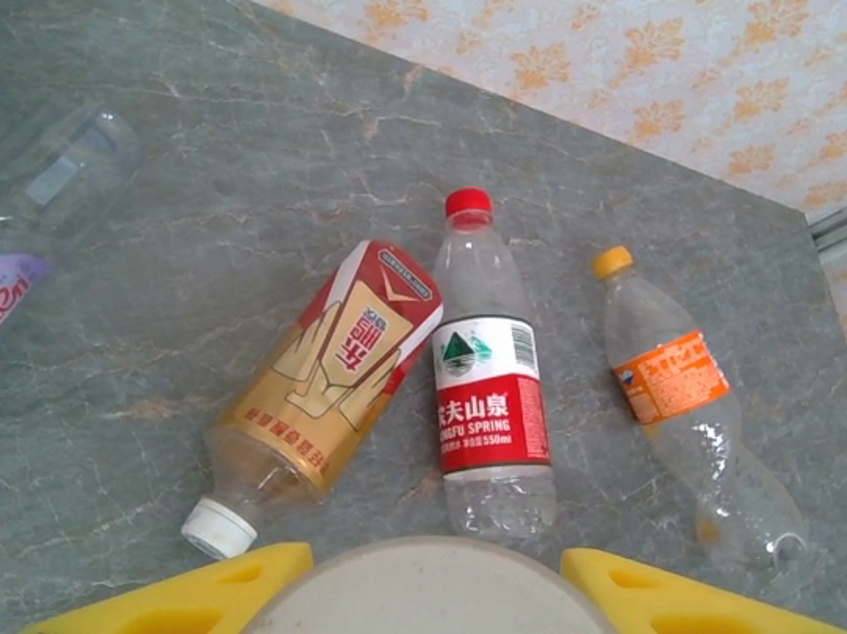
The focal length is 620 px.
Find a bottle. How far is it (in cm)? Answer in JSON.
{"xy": [492, 420], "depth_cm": 35.0}
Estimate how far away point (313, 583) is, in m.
0.071
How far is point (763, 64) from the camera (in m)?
0.539
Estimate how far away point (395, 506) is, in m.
0.362
